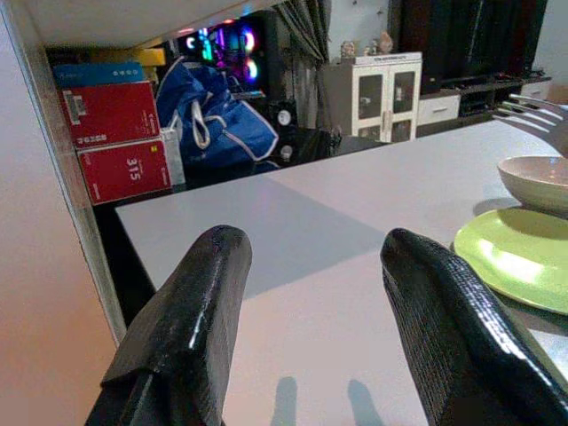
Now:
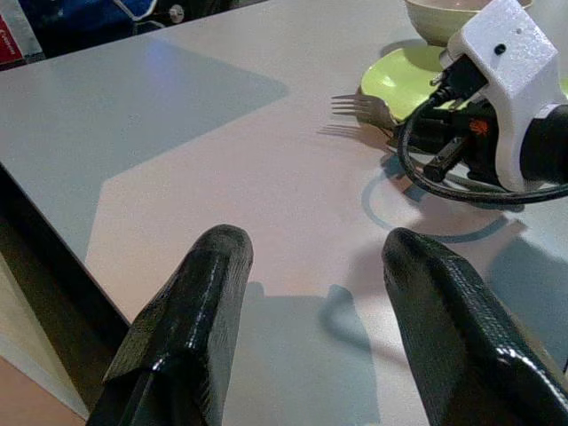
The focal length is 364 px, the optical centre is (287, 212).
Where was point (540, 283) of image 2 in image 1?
out of view
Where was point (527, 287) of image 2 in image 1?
out of view
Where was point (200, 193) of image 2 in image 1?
[306, 333]
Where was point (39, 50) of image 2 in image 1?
[183, 181]
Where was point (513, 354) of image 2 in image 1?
on the gripper
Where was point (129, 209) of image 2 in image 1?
[245, 338]
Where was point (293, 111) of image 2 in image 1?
hidden
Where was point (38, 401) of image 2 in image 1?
out of view
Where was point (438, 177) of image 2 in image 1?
hidden
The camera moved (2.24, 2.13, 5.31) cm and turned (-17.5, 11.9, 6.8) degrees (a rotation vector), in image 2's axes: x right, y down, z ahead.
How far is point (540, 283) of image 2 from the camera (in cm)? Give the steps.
Same point in image 1: out of view, so can't triangulate
Depth ~ 20.6 cm
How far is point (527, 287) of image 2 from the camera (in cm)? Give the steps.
Same point in image 1: out of view, so can't triangulate
Depth ~ 20.4 cm
